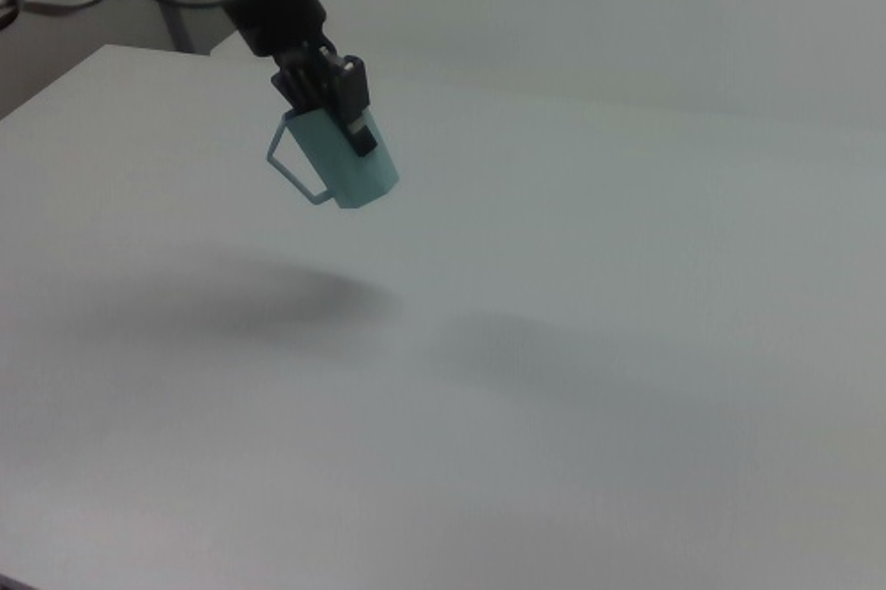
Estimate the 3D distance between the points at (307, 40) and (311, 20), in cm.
1.8
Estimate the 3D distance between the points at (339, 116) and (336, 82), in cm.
4.9
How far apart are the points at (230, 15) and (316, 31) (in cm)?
7.4
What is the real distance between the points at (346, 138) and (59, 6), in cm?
27.5
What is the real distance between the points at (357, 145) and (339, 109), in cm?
4.1
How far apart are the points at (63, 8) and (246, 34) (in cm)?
15.1
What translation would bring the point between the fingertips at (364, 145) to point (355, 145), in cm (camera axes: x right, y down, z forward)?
-0.6, 0.0, -1.3
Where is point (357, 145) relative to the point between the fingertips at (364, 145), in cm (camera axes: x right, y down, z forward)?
-0.4, 0.0, -1.6
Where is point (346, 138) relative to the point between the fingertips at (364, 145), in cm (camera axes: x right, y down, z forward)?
-1.6, -0.7, -0.7
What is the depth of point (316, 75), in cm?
96.6
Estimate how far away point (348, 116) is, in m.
0.989
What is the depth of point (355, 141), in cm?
100.3
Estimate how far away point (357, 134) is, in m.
1.000
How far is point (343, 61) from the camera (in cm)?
93.7
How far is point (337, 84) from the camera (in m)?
0.947
